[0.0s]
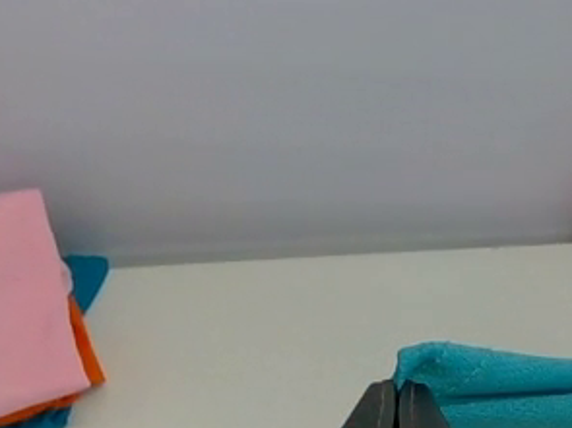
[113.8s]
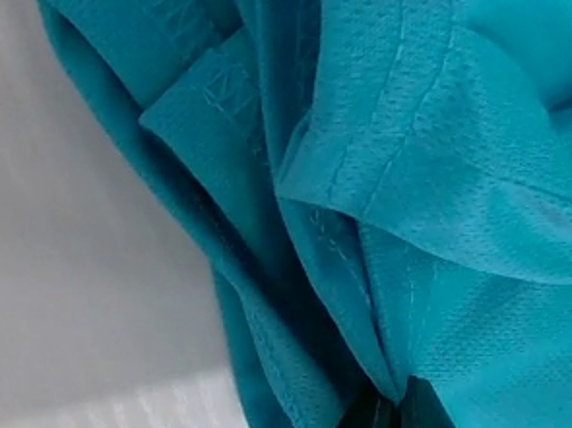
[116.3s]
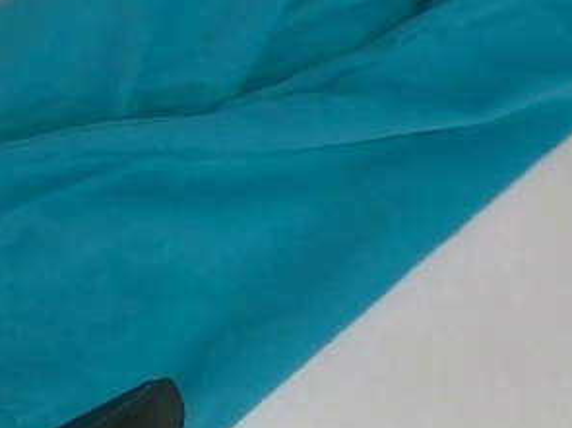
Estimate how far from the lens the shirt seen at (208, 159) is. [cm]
31.9
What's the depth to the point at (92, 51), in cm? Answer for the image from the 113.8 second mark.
13.6
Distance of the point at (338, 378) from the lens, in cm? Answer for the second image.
14.3
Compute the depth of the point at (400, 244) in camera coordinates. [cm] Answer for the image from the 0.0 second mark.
93.9
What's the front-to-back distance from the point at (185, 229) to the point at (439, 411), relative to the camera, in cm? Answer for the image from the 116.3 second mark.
5.5
